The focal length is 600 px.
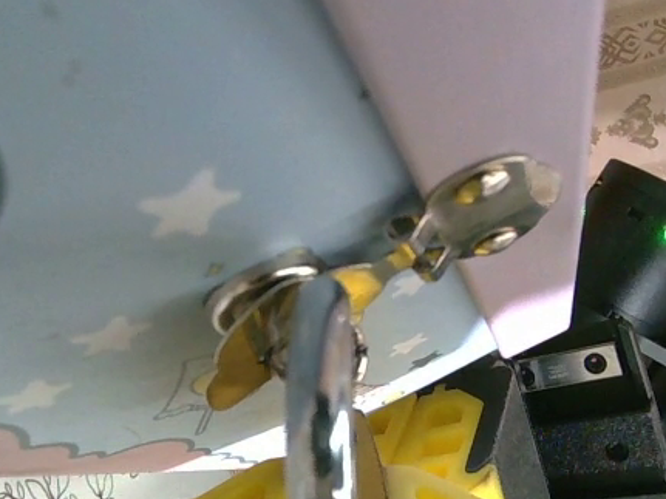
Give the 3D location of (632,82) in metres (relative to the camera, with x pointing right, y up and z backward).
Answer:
(0.269, 0.150, -0.544)

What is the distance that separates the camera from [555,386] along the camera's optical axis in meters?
0.171

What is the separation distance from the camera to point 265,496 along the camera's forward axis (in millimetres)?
80

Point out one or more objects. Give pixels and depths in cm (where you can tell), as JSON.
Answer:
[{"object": "silvery latch", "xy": [485, 209]}, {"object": "key", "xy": [320, 419], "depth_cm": 5.7}]

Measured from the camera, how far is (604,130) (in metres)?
0.551

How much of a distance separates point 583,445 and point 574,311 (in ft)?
0.253

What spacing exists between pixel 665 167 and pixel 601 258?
38.2cm

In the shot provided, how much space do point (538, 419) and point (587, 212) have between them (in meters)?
0.097

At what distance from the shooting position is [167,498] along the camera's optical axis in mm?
164

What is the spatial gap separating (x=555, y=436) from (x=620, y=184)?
0.108m

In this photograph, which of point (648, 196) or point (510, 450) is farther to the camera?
point (648, 196)

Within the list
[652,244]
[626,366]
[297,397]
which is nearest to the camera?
[297,397]

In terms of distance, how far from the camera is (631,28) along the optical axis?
1.777 feet

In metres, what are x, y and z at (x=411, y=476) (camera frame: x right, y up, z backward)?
(0.011, -0.033, -0.085)

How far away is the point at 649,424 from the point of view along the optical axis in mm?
155

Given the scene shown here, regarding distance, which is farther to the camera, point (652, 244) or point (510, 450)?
point (652, 244)

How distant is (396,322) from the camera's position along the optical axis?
0.324 feet

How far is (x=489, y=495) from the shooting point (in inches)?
4.54
